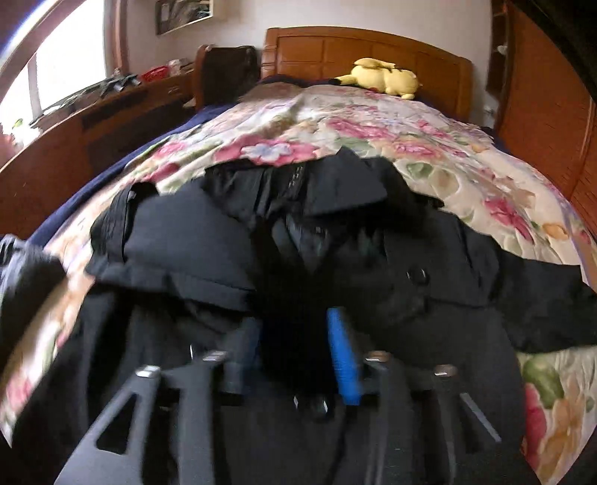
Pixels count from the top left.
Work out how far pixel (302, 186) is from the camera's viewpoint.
Estimated at 10.3 in.

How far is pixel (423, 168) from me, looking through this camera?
It's about 14.7 in away.

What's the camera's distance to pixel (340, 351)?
3.3 in.

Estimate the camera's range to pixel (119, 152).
Roughly 35.1 in.

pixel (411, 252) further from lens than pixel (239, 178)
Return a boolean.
false

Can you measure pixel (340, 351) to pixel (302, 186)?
My estimate is 8.4 in.

